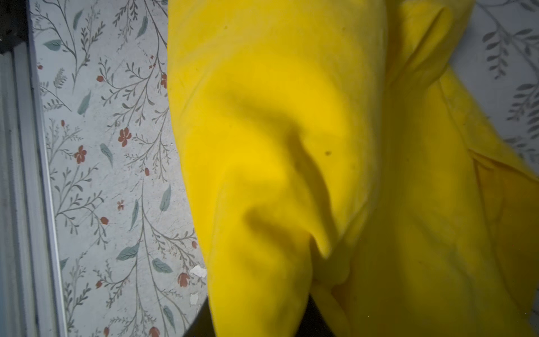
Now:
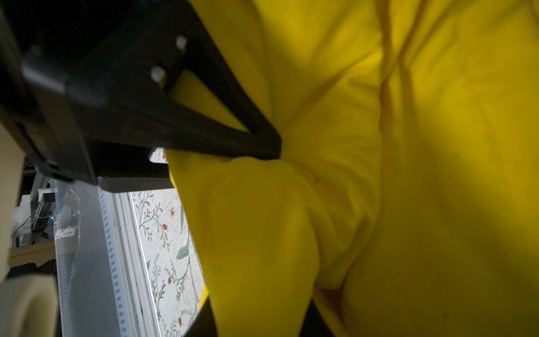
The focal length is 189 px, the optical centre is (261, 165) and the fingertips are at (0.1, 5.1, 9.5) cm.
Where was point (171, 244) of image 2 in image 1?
[111, 242]
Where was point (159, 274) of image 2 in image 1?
[82, 275]
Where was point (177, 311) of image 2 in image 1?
[105, 319]
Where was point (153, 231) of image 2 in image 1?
[83, 223]
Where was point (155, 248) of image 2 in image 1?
[82, 244]
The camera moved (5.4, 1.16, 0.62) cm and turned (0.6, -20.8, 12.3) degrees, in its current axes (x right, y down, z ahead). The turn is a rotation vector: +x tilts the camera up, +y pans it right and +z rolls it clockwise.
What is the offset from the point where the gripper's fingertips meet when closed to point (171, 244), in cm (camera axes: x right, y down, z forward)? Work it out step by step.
In image 1: (111, 242)
Lens distortion: small
With the camera's turn undone = (111, 242) rotated by (-0.6, 20.8, -12.3) degrees = (216, 250)
Shift in x = 216 - 171 = 45 px
Pixels from centre = 216 - 261 = -45 px
Depth = (focal length × move right - pixels from centre × move ahead) / shift = (189 × 5.4 - (-45) × 0.62) / 45 = (1020.6 - (-27.9)) / 45 = 1048.5 / 45 = 23.3 cm
Right of the camera ≈ -11.1 cm
Down from the camera ≈ 9.1 cm
Offset = (right, down, depth) - fingertips = (-11.1, 9.1, 23.3) - (0.1, 5.1, 9.5) = (-11.2, 4.0, 13.8) cm
Between the fingers? no
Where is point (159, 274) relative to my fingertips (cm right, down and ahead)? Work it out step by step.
In image 1: (82, 275)
Lens distortion: small
With the camera's turn undone = (82, 275) rotated by (-0.6, 20.8, -12.3) degrees = (201, 278)
Shift in x = 201 - 159 = 42 px
Pixels from centre = 201 - 261 = -60 px
Depth = (focal length × move right - pixels from centre × move ahead) / shift = (189 × 5.4 - (-60) × 0.62) / 42 = (1020.6 - (-37.2)) / 42 = 1057.8 / 42 = 25.2 cm
Right of the camera ≈ -13.6 cm
Down from the camera ≈ 13.6 cm
Offset = (right, down, depth) - fingertips = (-13.6, 13.6, 25.2) - (0.1, 5.1, 9.5) = (-13.7, 8.5, 15.7) cm
Between the fingers? no
